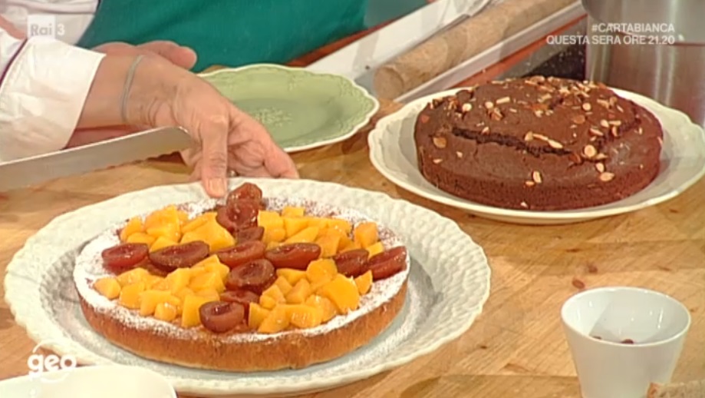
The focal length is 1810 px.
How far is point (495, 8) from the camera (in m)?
2.22
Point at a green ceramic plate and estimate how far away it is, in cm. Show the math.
Location: (297, 103)
Endpoints: (200, 75), (369, 120)
Span in the image = sqrt((369 - 200)**2 + (120 - 75)**2) = 175 px
Real span ~ 18.6 cm
Depth = focal length * real span / span in the image = 1810 * 18.6 / 175 = 192.4 cm
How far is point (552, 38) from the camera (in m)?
2.21
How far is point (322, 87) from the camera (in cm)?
195.4
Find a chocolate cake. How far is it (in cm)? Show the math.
Location: (538, 145)
Endpoints: (414, 138), (660, 147)
Span in the image = sqrt((660 - 414)**2 + (147 - 138)**2) = 246 px
Real span ~ 22.5 cm
Depth = focal length * real span / span in the image = 1810 * 22.5 / 246 = 165.5 cm
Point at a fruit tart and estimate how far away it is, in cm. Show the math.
Location: (244, 282)
Endpoints: (76, 286), (407, 277)
Span in the image = sqrt((407 - 76)**2 + (286 - 277)**2) = 331 px
Real span ~ 26.0 cm
Depth = focal length * real span / span in the image = 1810 * 26.0 / 331 = 142.2 cm
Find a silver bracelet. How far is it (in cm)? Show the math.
Location: (127, 88)
Endpoints: (123, 122), (137, 55)
Span in the image = sqrt((137 - 123)**2 + (122 - 55)**2) = 68 px
Real span ~ 6.5 cm
Depth = focal length * real span / span in the image = 1810 * 6.5 / 68 = 173.0 cm
